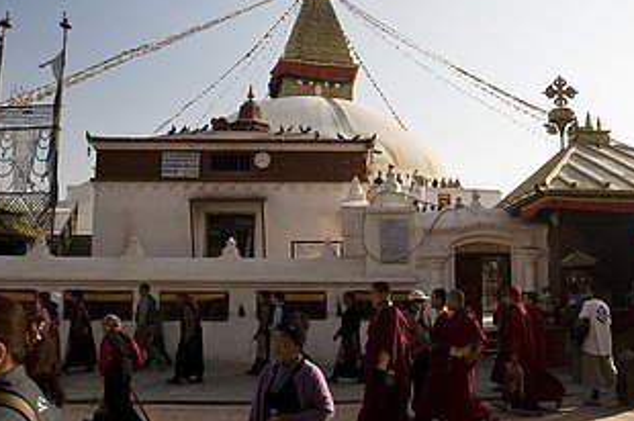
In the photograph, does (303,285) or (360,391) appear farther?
(303,285)

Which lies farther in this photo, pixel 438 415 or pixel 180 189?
pixel 180 189

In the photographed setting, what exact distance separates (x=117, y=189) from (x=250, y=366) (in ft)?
33.9

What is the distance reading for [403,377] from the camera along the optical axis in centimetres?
795

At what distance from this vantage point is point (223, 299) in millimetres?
15160

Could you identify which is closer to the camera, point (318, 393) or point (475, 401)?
point (318, 393)

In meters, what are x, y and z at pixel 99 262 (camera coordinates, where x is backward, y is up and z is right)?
(-15.83, -1.18, -4.88)

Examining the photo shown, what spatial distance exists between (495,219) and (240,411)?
7539 millimetres

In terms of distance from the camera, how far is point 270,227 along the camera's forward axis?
22.1 metres

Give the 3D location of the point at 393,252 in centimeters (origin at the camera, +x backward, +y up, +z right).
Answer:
(-1500, -92, 170)

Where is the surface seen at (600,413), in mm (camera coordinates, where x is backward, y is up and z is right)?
(-9262, -2812, 3919)

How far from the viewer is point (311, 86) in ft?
133

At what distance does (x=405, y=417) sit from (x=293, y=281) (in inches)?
287

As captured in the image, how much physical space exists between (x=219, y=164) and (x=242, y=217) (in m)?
1.89

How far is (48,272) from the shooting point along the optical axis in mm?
15772

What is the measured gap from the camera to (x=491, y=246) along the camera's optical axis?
49.2 feet

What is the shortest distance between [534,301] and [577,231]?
184 centimetres

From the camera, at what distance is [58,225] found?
29378mm

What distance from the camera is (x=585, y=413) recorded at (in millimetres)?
9282

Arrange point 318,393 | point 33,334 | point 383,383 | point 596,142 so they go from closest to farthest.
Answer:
point 33,334 < point 318,393 < point 383,383 < point 596,142

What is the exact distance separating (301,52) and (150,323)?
28807 millimetres

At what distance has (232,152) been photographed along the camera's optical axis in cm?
2281

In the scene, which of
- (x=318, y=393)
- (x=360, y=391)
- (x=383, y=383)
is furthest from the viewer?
(x=360, y=391)
